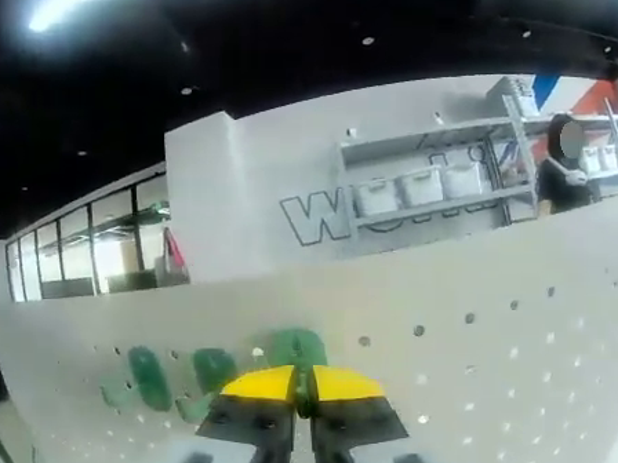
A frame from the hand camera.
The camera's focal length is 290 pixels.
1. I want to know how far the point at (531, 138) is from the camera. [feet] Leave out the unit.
6
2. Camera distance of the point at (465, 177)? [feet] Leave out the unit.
6
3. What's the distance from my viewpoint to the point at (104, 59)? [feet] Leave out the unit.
5
